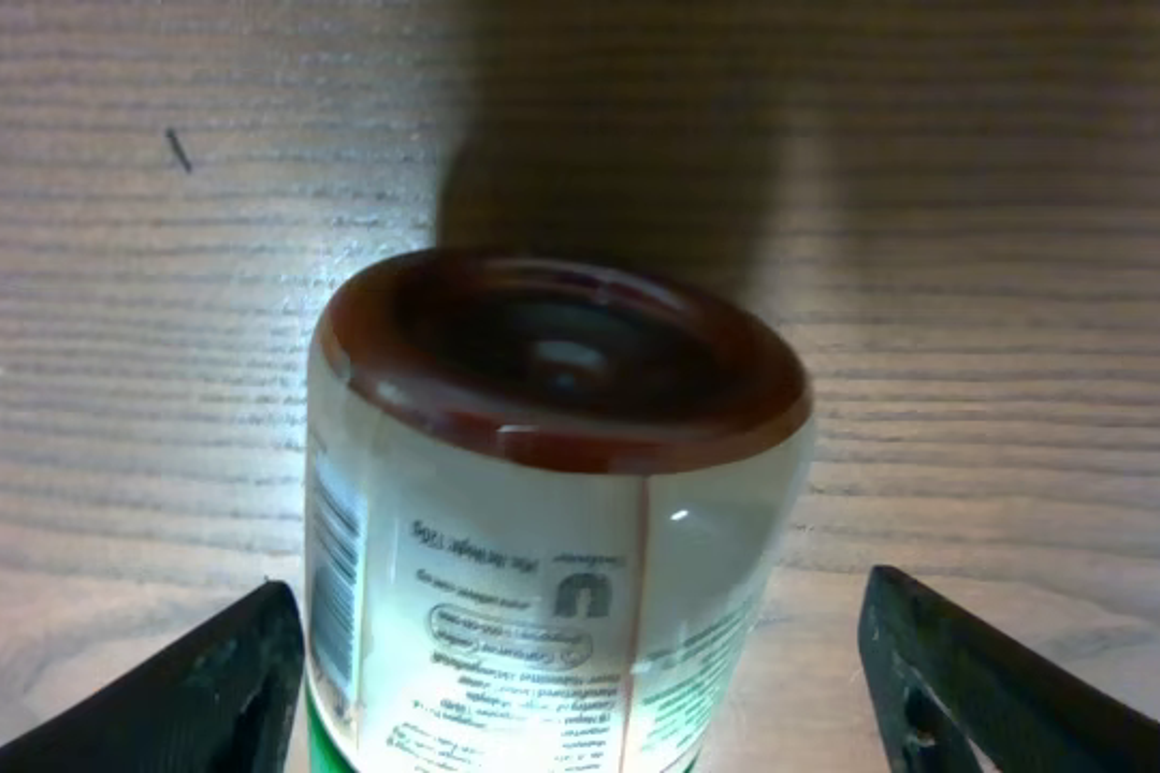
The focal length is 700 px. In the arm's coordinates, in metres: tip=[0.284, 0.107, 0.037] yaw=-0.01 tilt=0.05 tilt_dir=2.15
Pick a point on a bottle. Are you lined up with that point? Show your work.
Bottle: at (589, 621)
Spot straight below the gripper: (565, 639)
Offset right in the image ≈ 0.003 m
Offset up in the image ≈ 0.019 m
Image right, in the arm's axes = (cos(yaw), sin(yaw)) = (cos(-0.01), sin(-0.01)) = (1.000, -0.010)
Image up, in the arm's axes = (-sin(yaw), cos(yaw)) = (0.010, 1.000)
Move = offset right × image right + offset up × image up = 0.003 × (1.000, -0.010) + 0.019 × (0.010, 1.000) = (0.003, 0.019) m
New position = tip + move = (0.284, 0.107) + (0.003, 0.019) = (0.287, 0.126) m
Distance to move = √(0.003² + 0.019²) = 0.019 m
Lined up (within 0.02 m)? 0.019 < 0.02, so yes
